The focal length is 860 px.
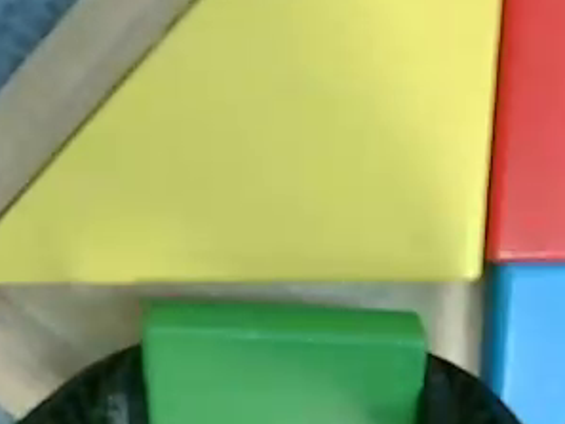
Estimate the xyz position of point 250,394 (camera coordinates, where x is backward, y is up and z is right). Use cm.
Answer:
(-11.0, -2.4, -0.4)

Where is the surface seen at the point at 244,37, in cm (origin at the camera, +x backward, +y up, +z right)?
(-10.1, 2.1, -0.4)

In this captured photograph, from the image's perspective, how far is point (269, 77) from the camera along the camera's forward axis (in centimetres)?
10.3

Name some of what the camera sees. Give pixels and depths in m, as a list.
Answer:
- large yellow triangle [299, 103]: 0.104 m
- green square block [280, 390]: 0.110 m

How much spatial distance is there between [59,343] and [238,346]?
0.106ft

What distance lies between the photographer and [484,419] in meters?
0.10

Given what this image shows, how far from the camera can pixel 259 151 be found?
106 mm

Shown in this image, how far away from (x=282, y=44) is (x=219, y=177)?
0.060ft

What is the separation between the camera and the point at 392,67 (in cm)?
10.2

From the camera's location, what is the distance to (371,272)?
0.365 feet

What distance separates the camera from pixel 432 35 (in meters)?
0.10

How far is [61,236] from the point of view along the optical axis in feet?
0.36

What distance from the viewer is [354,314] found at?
11.2 cm
